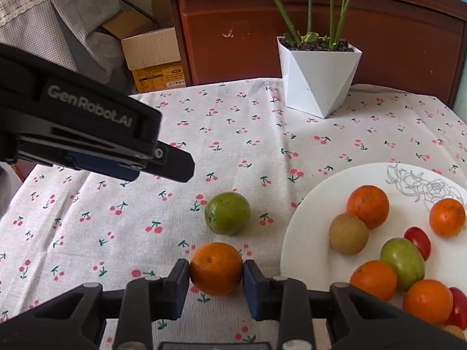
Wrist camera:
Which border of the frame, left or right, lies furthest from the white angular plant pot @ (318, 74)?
left
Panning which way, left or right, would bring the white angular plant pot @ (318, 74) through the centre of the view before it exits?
right
